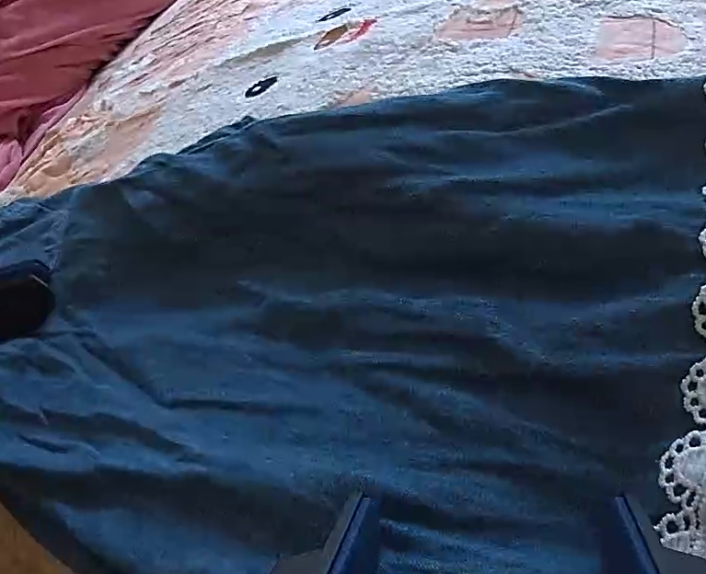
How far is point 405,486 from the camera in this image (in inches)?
4.90

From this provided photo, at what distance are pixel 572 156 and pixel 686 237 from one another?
4.4cm

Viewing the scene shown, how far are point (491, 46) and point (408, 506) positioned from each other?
0.773ft

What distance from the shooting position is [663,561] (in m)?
0.074

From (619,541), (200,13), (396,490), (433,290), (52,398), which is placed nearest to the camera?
(619,541)

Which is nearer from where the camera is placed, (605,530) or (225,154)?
(605,530)

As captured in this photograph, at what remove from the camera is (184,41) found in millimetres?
617

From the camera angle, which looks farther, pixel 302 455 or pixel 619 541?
pixel 302 455

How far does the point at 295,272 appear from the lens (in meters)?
0.187

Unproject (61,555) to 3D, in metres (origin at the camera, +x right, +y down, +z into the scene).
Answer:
(-0.107, 0.084, 0.162)

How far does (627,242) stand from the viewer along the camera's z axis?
131 millimetres

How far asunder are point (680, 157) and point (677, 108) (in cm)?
1.8

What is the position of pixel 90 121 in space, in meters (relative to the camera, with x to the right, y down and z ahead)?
(-0.309, -0.194, 0.584)

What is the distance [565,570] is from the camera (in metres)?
0.096

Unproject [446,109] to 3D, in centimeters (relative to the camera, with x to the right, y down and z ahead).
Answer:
(2.9, -6.0, 18.2)

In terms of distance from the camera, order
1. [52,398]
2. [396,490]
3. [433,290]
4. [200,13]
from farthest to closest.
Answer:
[200,13] > [52,398] > [433,290] > [396,490]

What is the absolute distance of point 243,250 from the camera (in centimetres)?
20.4

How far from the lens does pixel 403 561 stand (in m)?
0.112

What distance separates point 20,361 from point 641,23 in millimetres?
341

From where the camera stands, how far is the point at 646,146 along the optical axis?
0.144 meters

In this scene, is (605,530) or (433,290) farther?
(433,290)

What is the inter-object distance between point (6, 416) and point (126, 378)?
0.083 m

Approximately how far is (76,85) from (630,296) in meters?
0.937
